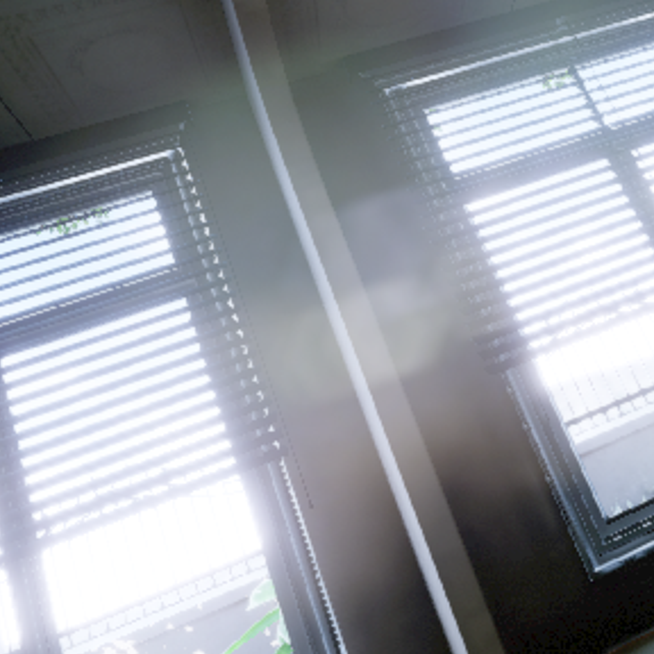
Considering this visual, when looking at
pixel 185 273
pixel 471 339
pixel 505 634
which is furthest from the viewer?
pixel 185 273

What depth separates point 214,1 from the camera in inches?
113

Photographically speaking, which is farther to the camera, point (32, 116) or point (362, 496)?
point (32, 116)

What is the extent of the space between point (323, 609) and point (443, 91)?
93.3 inches

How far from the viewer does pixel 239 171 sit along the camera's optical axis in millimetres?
3372

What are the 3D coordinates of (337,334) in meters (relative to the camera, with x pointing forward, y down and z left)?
(2.92, 0.02, -0.06)

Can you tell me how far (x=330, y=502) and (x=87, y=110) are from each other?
6.43 feet

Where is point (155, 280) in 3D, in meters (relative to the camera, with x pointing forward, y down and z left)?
(3.29, -0.22, 0.70)

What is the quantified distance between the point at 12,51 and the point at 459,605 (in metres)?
2.49

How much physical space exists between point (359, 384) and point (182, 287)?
106 cm

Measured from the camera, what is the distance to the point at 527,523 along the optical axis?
285 cm

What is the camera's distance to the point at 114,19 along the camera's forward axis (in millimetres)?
2836

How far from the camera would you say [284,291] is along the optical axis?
126 inches

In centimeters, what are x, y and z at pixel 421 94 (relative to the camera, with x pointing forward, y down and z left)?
(345, -115, -48)

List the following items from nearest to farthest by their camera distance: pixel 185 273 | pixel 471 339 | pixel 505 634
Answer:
pixel 505 634
pixel 471 339
pixel 185 273

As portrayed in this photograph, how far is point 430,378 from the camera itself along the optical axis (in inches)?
120

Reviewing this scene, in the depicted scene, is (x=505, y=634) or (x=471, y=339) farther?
(x=471, y=339)

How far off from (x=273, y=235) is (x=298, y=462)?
991 mm

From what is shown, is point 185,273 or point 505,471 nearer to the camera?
point 505,471

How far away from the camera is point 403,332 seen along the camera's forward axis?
3.11 m

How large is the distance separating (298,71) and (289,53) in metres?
0.15

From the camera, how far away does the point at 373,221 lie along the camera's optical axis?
326cm

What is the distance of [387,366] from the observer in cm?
225
